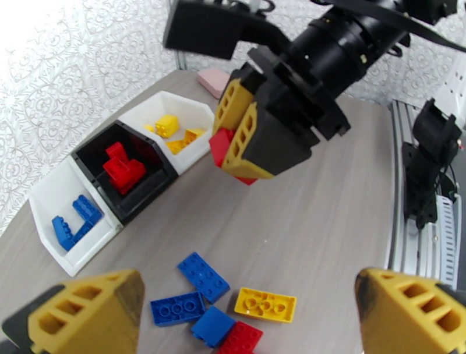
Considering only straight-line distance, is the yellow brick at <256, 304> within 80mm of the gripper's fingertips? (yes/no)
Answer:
No.
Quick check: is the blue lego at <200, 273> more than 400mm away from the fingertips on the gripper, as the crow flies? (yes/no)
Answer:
No.
